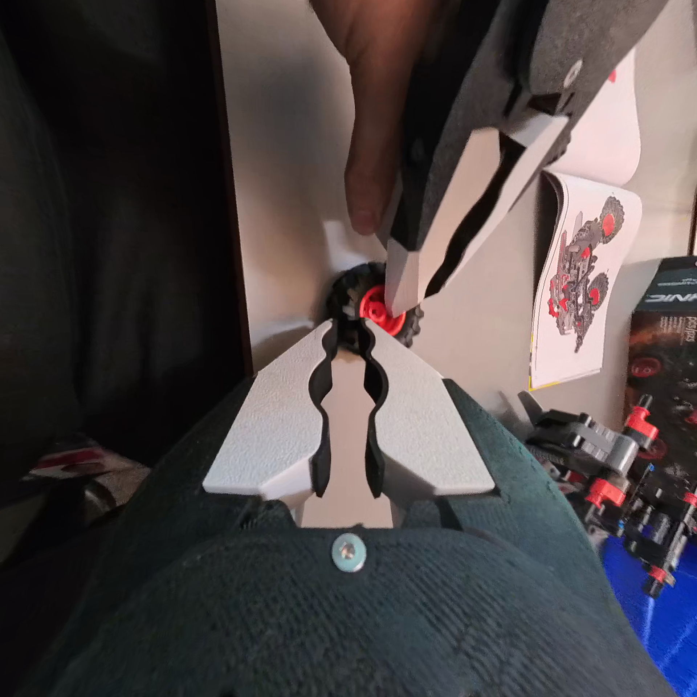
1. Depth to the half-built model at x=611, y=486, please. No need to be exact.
18 centimeters.
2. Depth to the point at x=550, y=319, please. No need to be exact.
27 centimeters.
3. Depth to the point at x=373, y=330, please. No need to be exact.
12 centimeters.
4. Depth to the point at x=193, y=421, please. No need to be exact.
23 centimeters.
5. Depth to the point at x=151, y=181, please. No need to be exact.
16 centimeters.
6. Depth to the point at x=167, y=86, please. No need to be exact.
15 centimeters.
